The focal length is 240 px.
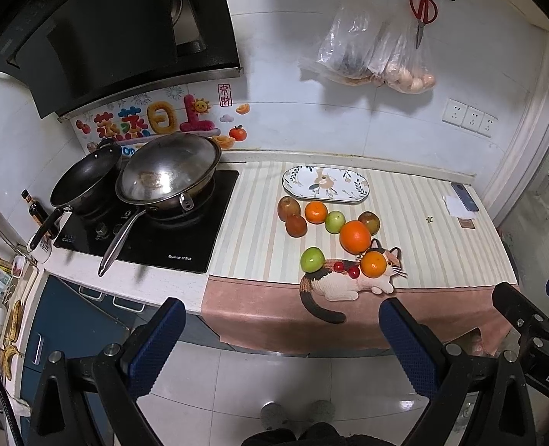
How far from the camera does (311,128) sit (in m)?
0.736

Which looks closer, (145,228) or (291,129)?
(145,228)

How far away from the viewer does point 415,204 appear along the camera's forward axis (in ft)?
2.274

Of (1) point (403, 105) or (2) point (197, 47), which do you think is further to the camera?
(1) point (403, 105)

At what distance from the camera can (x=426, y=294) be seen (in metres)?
0.487

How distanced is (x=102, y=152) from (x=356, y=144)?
1008mm

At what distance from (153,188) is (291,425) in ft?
3.819

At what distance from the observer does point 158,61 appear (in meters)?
0.379

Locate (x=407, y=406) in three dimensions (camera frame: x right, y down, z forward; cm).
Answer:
(70.5, 97.7, 82.1)

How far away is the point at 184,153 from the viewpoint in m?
0.600

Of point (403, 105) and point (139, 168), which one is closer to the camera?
point (139, 168)

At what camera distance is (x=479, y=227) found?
61.5 centimetres

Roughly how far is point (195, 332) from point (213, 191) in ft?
1.755

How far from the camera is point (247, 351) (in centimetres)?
108.5

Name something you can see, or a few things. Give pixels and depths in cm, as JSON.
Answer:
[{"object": "smaller orange", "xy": [374, 264], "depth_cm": 50.8}, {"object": "black pan", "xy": [85, 179], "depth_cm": 73.5}, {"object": "steel wok", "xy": [168, 173], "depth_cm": 53.1}, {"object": "empty oval floral plate", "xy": [325, 183], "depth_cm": 75.1}, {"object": "green apple", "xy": [312, 260], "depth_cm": 52.4}]

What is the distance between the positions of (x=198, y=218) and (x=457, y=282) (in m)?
0.772

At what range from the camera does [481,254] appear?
54.3 centimetres

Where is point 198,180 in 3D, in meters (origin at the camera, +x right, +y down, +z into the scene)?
(-0.188, -0.106, 0.554)
